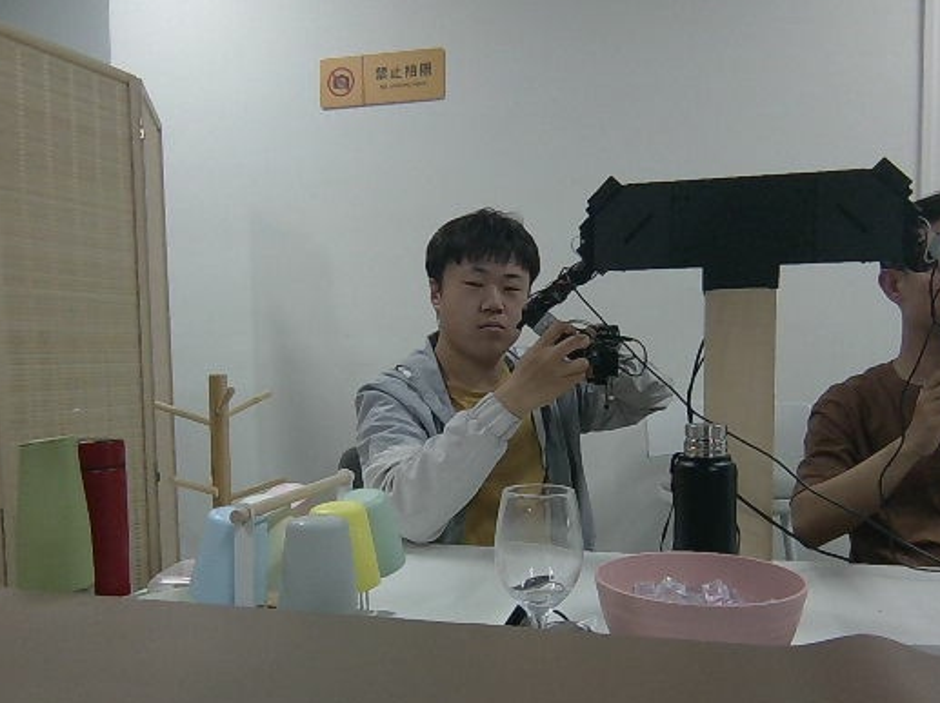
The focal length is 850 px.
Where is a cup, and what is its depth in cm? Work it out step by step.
Pixel: (317, 580)
Opposite edges: (282, 560), (350, 565)
Span in the image = √((350 − 282)² + (565 − 560)²) = 68 px
Physical span ≈ 6.2 cm
Distance from the camera = focal length × physical span / span in the image = 850 × 6.2 / 68 = 77.5 cm
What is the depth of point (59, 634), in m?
0.64
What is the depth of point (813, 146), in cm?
234.5
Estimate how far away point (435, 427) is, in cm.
142.4
